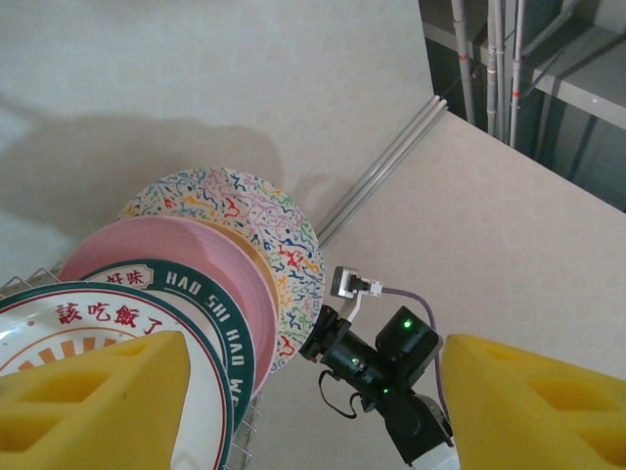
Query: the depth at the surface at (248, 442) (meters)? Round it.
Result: About 0.84 meters from the camera.
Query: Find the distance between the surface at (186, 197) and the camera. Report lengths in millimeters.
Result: The surface at (186, 197) sits about 436 millimeters away.
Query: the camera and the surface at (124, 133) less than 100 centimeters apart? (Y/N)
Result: Y.
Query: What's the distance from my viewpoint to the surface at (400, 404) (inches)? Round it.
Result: 17 inches or so.
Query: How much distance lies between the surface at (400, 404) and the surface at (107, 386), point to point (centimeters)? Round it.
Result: 44 centimeters
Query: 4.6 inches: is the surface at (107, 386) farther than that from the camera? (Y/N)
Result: N.
